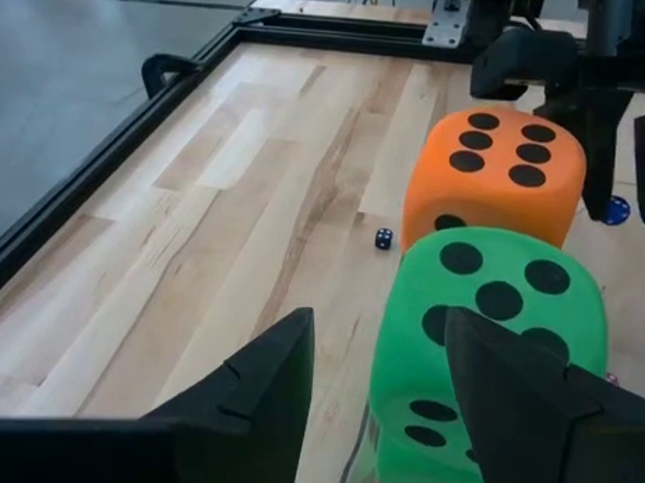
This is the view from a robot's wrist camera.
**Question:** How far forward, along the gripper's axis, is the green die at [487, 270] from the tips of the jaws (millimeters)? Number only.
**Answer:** 40

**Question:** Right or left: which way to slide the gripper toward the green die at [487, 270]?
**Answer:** right

